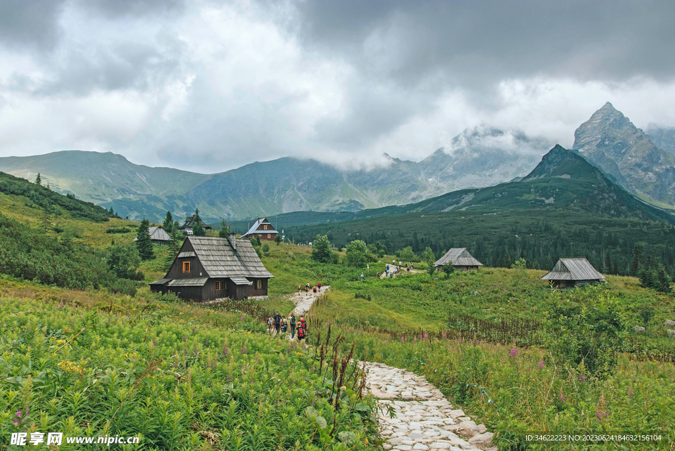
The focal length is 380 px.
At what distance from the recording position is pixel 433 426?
788 centimetres

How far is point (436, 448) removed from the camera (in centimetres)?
659

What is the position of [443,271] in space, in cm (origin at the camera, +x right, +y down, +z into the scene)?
(1692, 723, 6056)

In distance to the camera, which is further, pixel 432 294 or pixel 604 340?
pixel 432 294

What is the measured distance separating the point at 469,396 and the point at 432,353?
12.3 ft

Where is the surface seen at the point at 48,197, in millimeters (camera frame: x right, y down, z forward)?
(-56858, -5446, 74938)

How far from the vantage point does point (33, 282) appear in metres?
21.3

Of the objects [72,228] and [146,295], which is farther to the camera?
[72,228]

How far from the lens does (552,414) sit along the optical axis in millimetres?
6996

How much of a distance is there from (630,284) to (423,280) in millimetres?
26675

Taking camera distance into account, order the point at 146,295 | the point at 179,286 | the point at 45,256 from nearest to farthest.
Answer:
1. the point at 45,256
2. the point at 146,295
3. the point at 179,286

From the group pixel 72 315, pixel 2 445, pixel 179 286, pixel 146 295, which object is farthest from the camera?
pixel 179 286

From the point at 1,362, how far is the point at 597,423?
28.5 feet

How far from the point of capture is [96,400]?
4590 mm

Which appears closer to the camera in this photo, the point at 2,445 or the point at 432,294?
the point at 2,445

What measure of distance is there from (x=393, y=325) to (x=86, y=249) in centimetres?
4022

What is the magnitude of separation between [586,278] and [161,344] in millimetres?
57807

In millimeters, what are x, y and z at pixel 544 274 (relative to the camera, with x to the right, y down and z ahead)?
(31411, 7414, 57906)

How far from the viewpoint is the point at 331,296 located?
40.8 meters

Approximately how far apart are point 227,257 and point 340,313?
15696 millimetres

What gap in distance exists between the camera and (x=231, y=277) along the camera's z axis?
129 ft

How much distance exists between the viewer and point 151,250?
5759 centimetres

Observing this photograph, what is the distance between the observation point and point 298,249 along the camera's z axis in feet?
252
